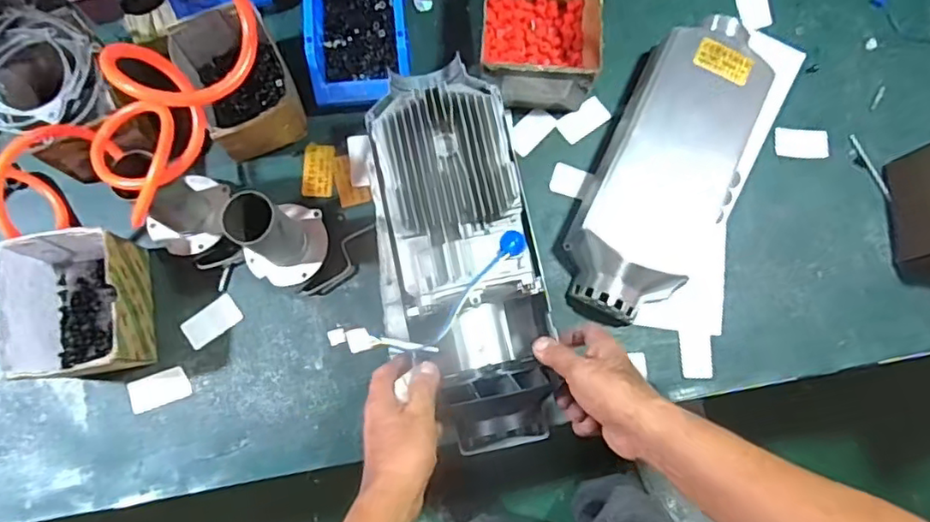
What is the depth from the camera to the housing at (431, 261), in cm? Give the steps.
Edge pixels: (418, 74), (496, 450)
Physical size parallel to the image plane: about 36.9 cm
Size in pixels = sqrt((496 - 418)^2 + (450 - 74)^2) = 384 px
Focal length: about 610 px
Depth = focal length * physical size / size in pixels = 610 * 36.9 / 384 = 58.6 cm
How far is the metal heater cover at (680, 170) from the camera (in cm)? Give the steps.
Edge pixels: (737, 20), (598, 321)
Physical size parallel to the image plane: about 38.7 cm
Size in pixels = sqrt((737 - 598)^2 + (321 - 20)^2) = 332 px
Depth = focal length * physical size / size in pixels = 610 * 38.7 / 332 = 71.1 cm
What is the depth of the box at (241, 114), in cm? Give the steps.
Edge pixels: (200, 13), (273, 152)
Physical size parallel to the image plane: about 18.5 cm
Size in pixels = sqrt((273 - 200)^2 + (152 - 13)^2) = 157 px
Depth = focal length * physical size / size in pixels = 610 * 18.5 / 157 = 71.9 cm
